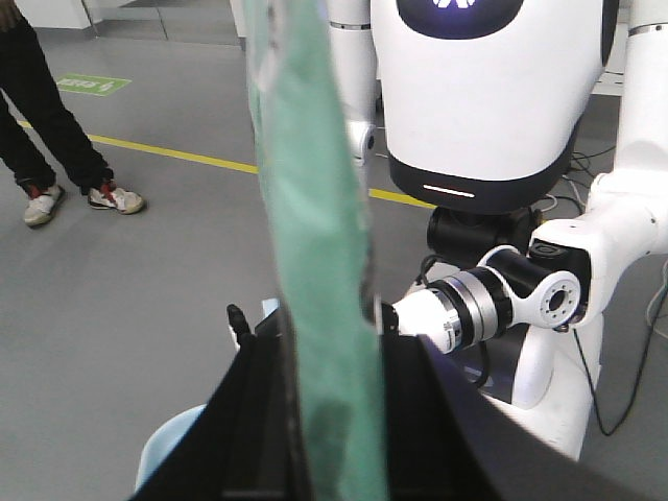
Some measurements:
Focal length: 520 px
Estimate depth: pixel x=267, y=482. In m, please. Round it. 0.08 meters.
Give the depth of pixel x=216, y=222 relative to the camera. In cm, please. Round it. Roughly 222 centimeters from the viewpoint.
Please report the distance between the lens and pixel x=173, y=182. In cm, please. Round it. 257 centimeters.
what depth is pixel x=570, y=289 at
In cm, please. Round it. It's roughly 52 centimeters from the lens.
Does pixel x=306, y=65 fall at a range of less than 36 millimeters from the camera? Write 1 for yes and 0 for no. 0
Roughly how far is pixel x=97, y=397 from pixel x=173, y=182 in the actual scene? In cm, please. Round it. Straight line: 126 centimeters.
